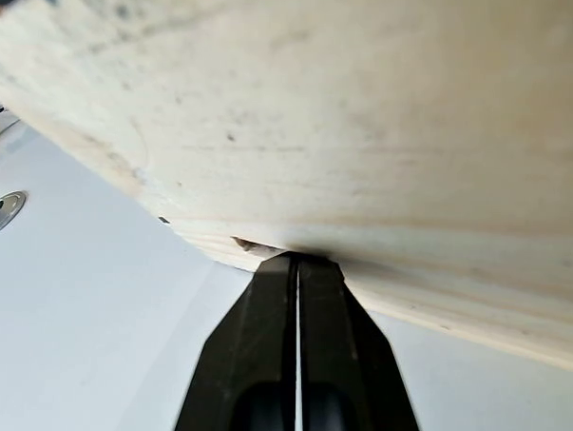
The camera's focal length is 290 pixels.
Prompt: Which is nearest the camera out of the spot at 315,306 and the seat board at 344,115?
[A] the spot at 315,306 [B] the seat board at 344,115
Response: B

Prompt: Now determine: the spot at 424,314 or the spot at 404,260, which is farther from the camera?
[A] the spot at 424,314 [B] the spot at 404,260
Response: A

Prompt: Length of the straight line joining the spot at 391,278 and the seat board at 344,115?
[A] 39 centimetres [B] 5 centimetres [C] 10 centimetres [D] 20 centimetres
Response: B

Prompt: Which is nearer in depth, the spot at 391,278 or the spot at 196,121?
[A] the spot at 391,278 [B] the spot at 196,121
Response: B

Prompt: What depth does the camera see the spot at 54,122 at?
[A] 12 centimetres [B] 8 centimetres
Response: B

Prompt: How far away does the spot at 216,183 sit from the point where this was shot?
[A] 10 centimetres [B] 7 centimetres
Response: B

